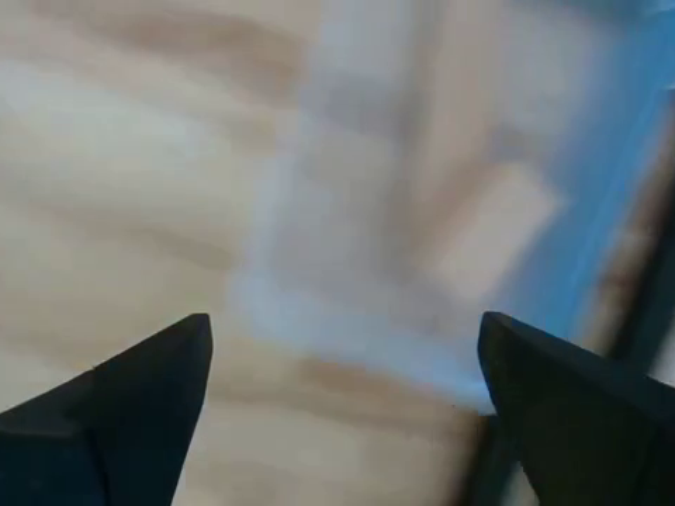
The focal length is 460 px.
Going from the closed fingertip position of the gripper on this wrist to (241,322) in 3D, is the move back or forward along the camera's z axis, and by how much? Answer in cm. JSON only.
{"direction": "forward", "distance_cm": 11.8}

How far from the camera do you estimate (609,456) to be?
2.69 inches

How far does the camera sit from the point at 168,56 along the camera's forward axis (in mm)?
207

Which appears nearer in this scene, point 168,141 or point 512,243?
point 168,141

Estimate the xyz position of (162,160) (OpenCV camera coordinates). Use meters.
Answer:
(-0.084, -0.044, 0.212)

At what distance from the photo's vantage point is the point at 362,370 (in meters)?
0.242

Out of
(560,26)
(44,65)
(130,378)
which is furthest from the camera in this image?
(560,26)

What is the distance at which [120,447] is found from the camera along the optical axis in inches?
2.46

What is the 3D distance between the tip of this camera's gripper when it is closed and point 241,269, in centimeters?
12.6

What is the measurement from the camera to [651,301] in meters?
0.264

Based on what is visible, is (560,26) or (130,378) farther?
(560,26)

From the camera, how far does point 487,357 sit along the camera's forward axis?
0.338ft

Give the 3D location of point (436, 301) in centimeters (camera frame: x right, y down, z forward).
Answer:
(5.2, 2.6, 24.3)

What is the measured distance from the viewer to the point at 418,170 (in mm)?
234

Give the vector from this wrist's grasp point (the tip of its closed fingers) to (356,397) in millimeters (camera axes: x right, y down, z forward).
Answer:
(7, 58, 134)

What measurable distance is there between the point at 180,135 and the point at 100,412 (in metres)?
0.177

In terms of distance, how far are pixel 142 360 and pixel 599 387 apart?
0.239 feet

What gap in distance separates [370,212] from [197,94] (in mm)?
102

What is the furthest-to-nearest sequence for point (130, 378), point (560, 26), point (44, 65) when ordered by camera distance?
point (560, 26), point (44, 65), point (130, 378)

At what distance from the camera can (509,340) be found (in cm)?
9.3

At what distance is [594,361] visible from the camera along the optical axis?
80mm

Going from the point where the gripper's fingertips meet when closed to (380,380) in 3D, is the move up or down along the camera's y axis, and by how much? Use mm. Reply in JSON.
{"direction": "down", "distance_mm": 49}

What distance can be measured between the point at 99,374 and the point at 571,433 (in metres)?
0.077

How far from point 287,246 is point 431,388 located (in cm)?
11.1

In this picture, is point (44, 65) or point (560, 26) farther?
point (560, 26)

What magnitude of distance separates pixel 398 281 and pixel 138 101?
0.155m

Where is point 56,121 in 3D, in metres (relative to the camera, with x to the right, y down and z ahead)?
(-0.130, -0.061, 0.201)
